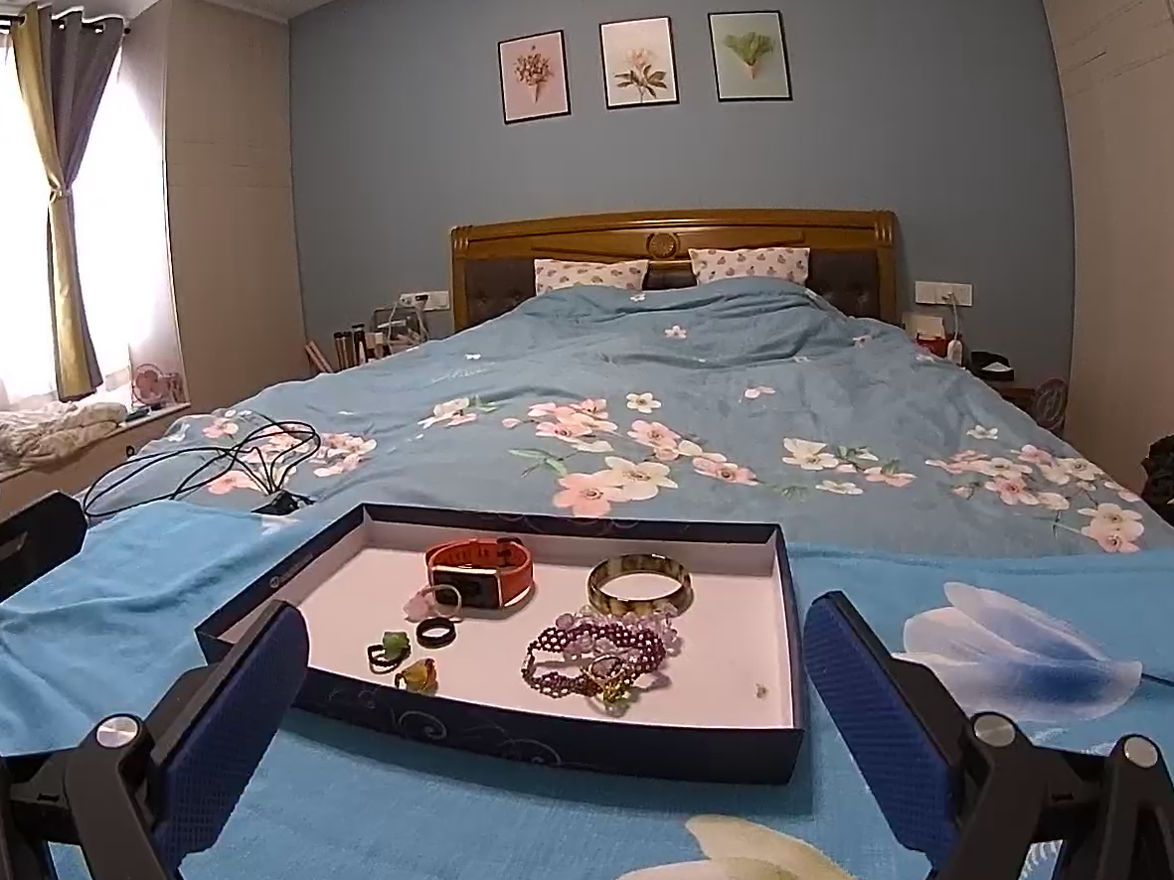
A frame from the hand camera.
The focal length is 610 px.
Q: Is it left or right that the headboard @ (849, 242) needs to move in order to be horizontally centred in the image?
A: Left.
Q: Would you say the orange watch is narrower than 4 inches? Return a boolean.
A: True
Q: For a robot that picked up the headboard @ (849, 242), which way would it carry it to reach the orange watch, left or right in the frame?
A: Left.
